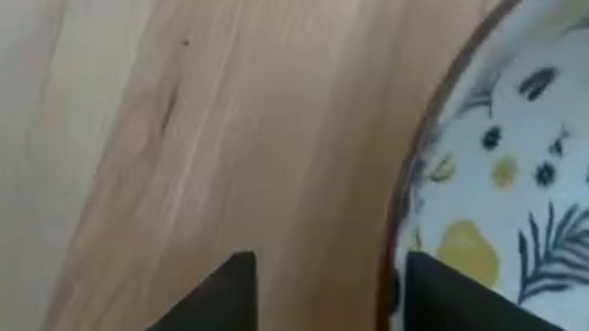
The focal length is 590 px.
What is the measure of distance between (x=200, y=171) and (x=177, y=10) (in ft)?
0.115

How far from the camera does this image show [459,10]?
0.148 metres

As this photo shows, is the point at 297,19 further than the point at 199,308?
Yes

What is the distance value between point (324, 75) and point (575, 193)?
0.061 meters

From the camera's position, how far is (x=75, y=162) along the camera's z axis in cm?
11.8

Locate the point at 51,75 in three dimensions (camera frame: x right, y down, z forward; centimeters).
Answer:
(-4.9, -1.8, 11.7)

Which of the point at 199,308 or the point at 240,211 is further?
the point at 240,211

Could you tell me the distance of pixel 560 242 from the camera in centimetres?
13.0

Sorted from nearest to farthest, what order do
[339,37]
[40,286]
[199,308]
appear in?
[199,308] → [40,286] → [339,37]

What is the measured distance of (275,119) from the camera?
0.132m

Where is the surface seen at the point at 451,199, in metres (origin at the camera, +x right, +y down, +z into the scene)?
(0.031, 0.007, 0.118)

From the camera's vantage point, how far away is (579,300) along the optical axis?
0.132 m

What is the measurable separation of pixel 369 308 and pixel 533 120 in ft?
0.178

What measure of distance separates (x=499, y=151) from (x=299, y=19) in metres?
0.052

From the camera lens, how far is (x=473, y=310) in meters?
0.082

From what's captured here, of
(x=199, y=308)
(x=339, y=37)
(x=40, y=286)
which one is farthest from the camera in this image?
(x=339, y=37)

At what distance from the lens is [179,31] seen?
0.413 feet

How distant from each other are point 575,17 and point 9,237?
4.59 inches

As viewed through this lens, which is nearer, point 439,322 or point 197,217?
point 439,322

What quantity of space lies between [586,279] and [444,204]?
0.042m

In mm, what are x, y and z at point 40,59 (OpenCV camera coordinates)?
(-51, -21, 117)

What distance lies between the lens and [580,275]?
13.2 cm

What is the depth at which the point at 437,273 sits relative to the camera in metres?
0.095
